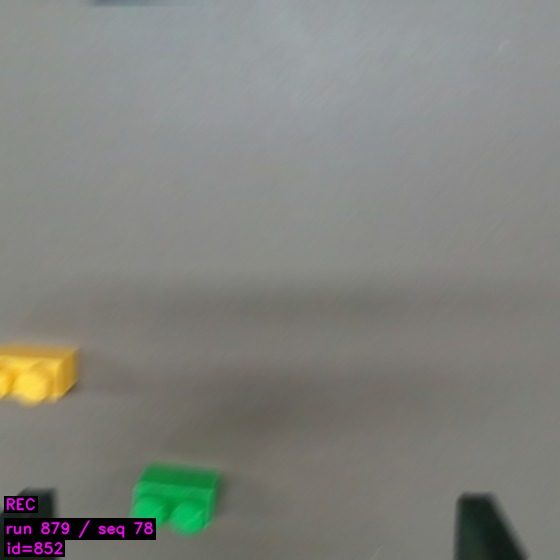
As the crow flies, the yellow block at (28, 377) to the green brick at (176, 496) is 15.0 centimetres.
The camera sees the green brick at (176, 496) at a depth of 54.3 centimetres.
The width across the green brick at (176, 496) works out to 6.6 centimetres.
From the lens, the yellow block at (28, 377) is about 52.3 centimetres away.
